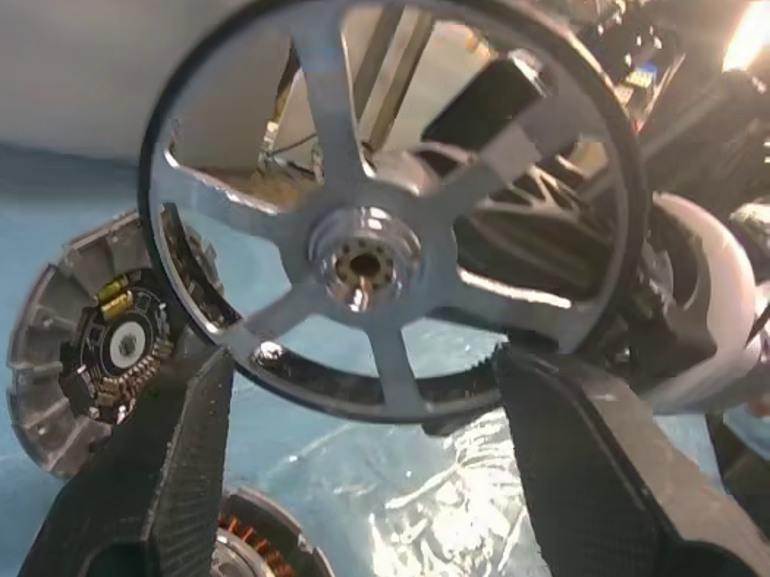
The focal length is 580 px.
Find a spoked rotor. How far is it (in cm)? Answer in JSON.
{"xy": [367, 244], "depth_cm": 9.5}
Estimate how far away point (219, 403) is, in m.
0.10
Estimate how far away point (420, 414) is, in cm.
11.4
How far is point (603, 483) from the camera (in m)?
0.07
